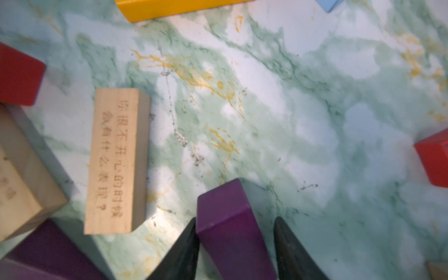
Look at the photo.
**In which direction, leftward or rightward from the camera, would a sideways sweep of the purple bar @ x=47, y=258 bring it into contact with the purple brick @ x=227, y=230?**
Rightward.

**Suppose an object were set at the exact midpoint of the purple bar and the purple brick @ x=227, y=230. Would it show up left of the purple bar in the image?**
No.

